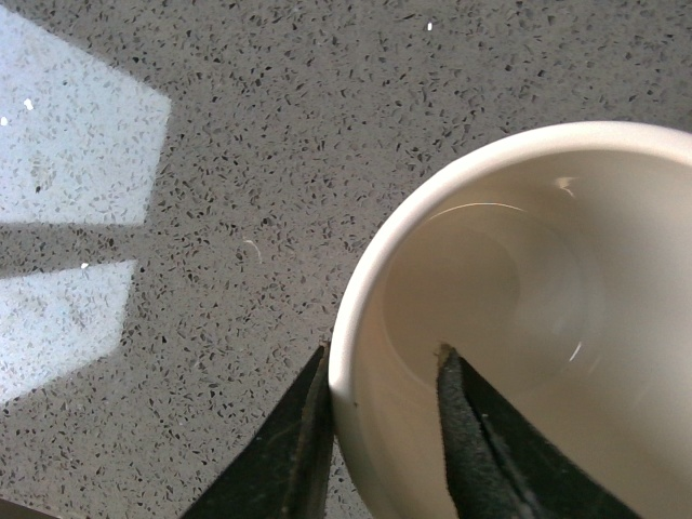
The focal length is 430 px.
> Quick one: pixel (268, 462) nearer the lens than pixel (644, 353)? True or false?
true
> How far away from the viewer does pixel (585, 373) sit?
approx. 14.1cm
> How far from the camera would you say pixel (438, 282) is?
approx. 15.2cm
